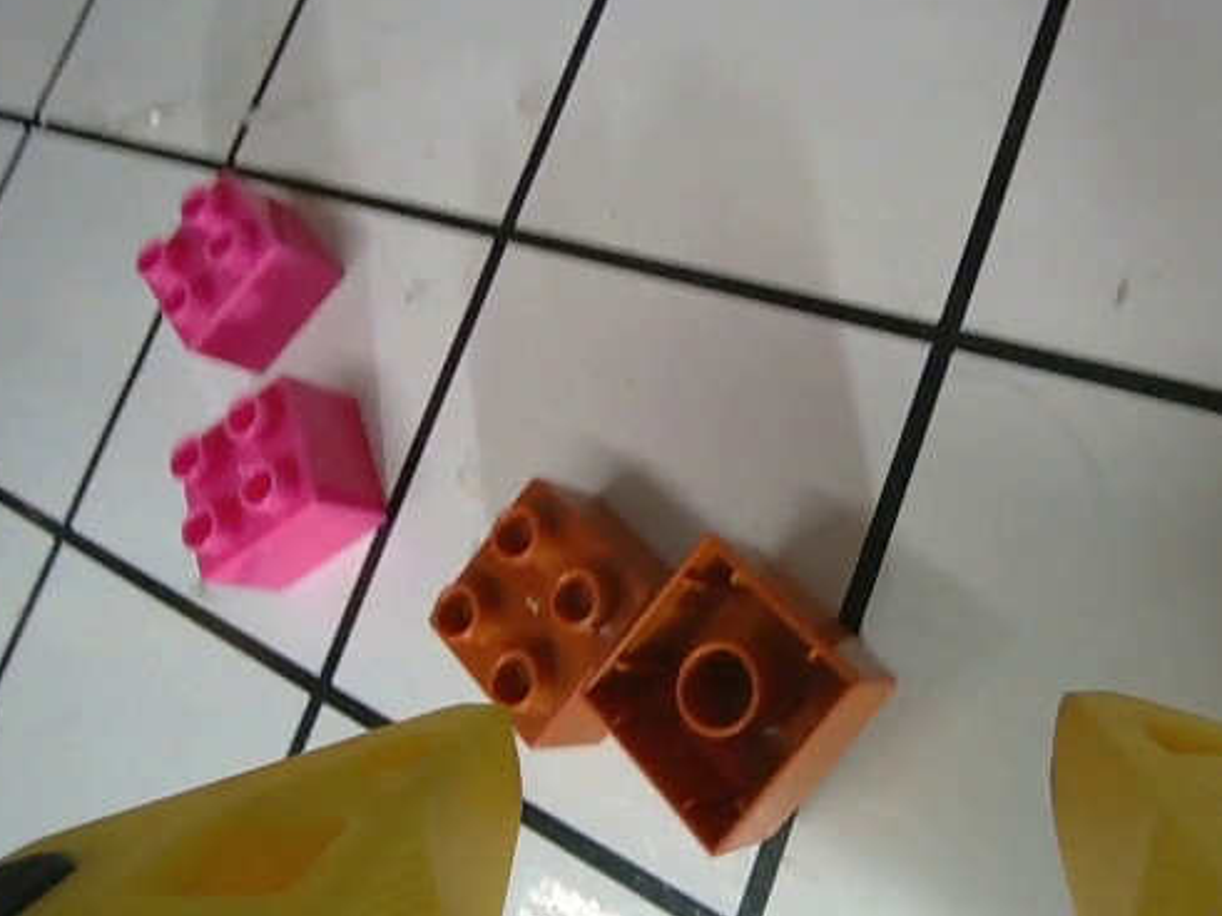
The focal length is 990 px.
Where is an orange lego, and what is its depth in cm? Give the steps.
Pixel: (740, 690)
Opposite edges: (637, 621), (823, 779)
Span in the image = √((823 - 637)² + (779 - 621)²) = 244 px
Physical span ≈ 3.5 cm
Distance from the camera = focal length × physical span / span in the image = 990 × 3.5 / 244 = 14.2 cm
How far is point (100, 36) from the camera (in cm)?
29.9
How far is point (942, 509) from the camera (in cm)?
15.5
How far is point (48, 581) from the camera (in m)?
0.239
